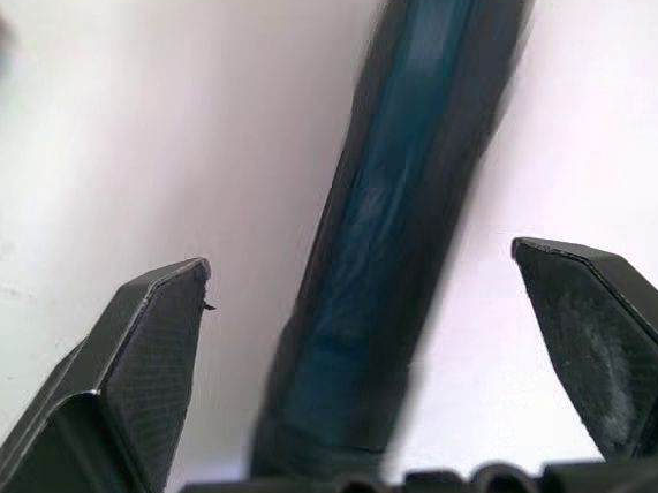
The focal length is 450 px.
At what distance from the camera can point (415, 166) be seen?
3.95 inches

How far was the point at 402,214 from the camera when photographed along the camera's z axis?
0.10 meters

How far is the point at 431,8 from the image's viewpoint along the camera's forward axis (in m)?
0.10

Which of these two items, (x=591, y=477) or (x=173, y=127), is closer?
(x=591, y=477)

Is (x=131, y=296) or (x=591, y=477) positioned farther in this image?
(x=131, y=296)

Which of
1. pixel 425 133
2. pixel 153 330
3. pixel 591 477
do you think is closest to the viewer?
pixel 591 477

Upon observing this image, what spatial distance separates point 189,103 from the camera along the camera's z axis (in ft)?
0.44

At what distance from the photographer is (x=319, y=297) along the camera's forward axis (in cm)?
10.4

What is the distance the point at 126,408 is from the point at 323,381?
48 mm

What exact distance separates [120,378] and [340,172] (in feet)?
0.22

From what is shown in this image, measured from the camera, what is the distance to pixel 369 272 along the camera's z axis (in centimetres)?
10.2

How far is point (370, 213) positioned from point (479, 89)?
40mm

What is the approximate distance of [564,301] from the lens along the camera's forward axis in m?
0.08

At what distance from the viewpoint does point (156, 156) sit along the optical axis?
13.6 cm

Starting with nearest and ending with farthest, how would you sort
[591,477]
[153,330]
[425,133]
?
[591,477], [153,330], [425,133]

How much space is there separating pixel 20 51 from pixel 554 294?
0.16 m

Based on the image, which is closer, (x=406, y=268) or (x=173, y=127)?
(x=406, y=268)

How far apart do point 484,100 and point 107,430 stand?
10.1 cm

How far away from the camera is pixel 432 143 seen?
0.10 m

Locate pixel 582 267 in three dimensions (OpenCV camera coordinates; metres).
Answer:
(0.044, 0.004, 0.078)

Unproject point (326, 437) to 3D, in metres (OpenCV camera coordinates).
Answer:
(-0.001, 0.045, 0.106)

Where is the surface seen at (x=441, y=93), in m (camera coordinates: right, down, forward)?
(0.025, -0.034, 0.100)

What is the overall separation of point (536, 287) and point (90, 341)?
0.08 metres
